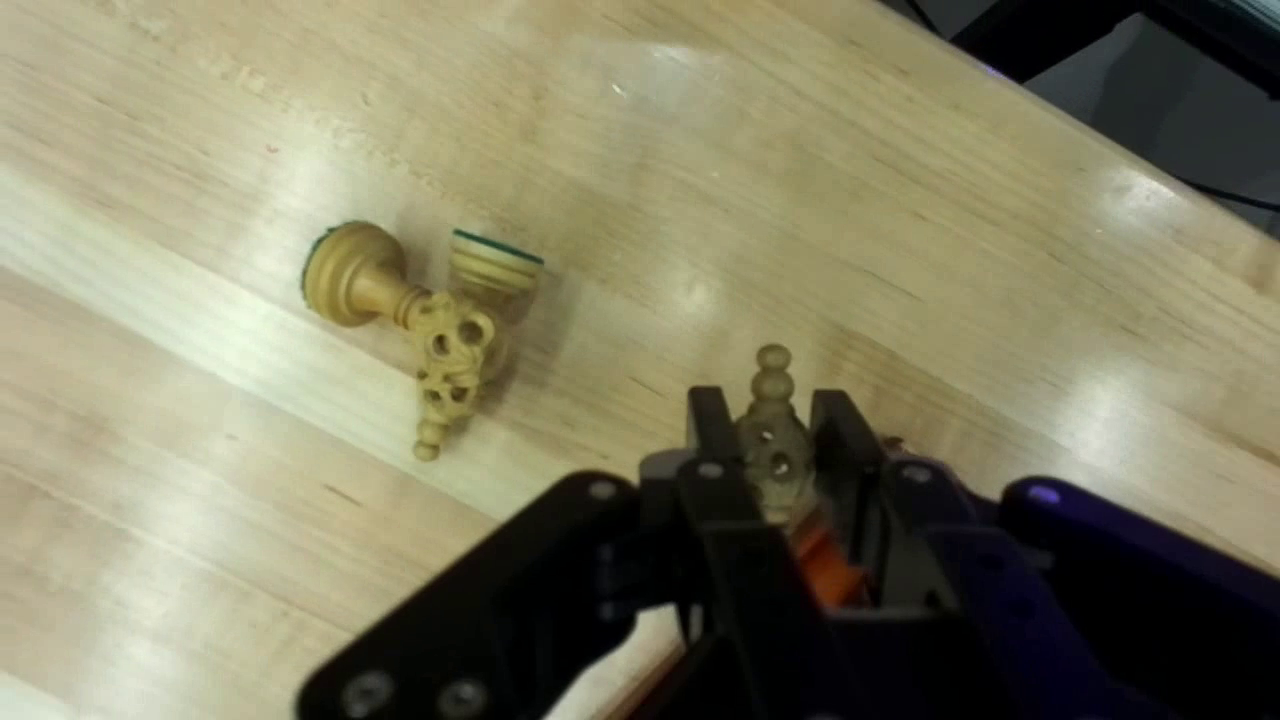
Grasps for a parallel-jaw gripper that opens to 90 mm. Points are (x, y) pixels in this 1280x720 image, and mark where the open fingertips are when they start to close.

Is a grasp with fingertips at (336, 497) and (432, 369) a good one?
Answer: No

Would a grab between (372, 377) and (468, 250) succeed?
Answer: Yes

